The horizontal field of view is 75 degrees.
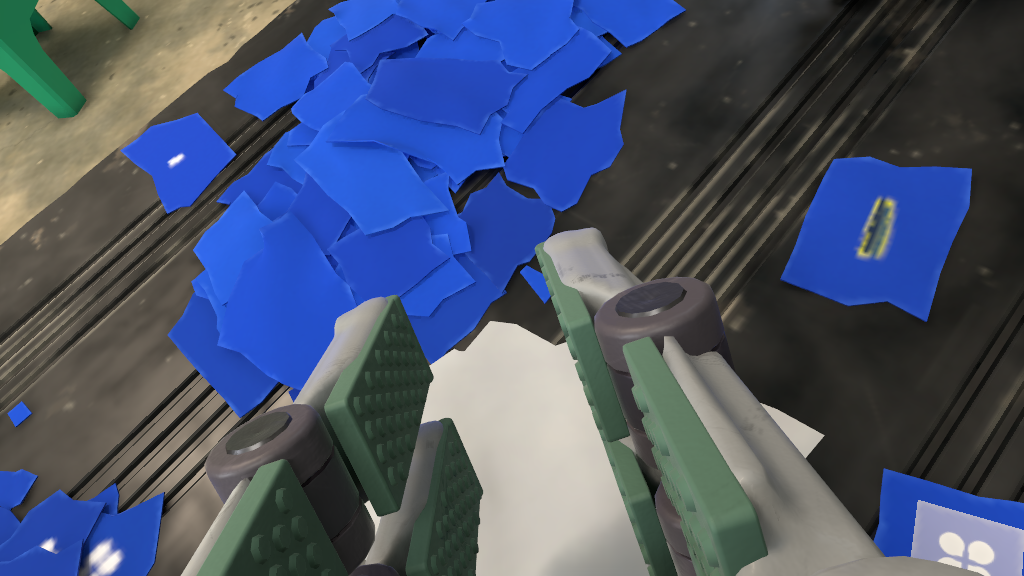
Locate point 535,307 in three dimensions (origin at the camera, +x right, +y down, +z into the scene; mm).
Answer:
(7, 6, 201)

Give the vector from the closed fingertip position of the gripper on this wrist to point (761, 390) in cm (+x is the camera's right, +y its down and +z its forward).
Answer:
(6.4, 0.2, 4.5)

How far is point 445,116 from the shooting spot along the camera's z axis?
0.807ft

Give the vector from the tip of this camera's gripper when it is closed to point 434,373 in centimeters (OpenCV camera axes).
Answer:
(-2.2, 0.1, 7.0)

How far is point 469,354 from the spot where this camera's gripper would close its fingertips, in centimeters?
7.2

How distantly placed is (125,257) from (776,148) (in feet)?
0.781

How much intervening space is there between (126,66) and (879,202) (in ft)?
5.568

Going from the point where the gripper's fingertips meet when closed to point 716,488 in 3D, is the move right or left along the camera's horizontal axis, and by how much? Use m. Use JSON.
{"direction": "right", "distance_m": 0.016}

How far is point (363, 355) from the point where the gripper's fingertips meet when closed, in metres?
0.032

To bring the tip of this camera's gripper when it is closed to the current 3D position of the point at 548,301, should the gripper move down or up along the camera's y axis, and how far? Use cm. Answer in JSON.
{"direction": "up", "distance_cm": 2.0}

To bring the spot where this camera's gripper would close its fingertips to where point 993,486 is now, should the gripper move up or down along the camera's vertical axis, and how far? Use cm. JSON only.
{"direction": "down", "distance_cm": 2.0}

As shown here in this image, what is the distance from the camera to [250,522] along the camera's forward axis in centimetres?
7.2

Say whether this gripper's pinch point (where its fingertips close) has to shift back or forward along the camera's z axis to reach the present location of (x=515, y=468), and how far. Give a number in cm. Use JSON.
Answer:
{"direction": "forward", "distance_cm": 5.0}

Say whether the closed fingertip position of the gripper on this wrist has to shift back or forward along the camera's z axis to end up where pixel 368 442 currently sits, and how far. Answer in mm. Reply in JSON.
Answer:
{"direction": "back", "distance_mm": 30}

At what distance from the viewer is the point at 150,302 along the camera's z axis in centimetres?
24.3

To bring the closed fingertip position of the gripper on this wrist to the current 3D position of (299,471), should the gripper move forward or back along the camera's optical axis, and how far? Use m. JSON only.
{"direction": "back", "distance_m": 0.040}

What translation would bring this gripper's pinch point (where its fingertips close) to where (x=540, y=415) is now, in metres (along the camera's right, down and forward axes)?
(0.008, 0.011, 0.056)

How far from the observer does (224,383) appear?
21.5 cm

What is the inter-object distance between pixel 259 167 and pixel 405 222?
0.078 metres

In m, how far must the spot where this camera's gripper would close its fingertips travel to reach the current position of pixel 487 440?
0.059
